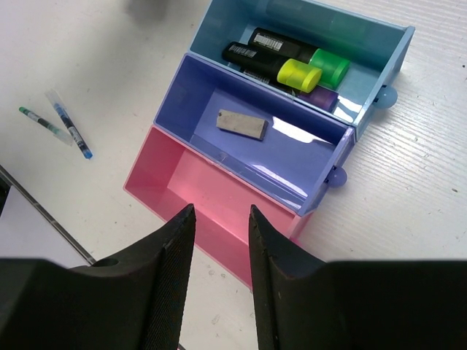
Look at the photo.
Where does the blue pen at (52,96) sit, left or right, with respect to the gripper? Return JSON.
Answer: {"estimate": "left"}
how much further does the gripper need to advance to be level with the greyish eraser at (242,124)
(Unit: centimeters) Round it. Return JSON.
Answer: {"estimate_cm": 15}
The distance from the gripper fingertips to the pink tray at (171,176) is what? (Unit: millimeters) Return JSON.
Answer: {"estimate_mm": 207}
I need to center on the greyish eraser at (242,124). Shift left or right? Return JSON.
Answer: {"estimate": "right"}
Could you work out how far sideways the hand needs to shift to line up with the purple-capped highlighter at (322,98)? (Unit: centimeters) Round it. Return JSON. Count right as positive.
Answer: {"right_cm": 9}
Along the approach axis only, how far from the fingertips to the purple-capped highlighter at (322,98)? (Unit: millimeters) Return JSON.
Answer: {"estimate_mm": 143}
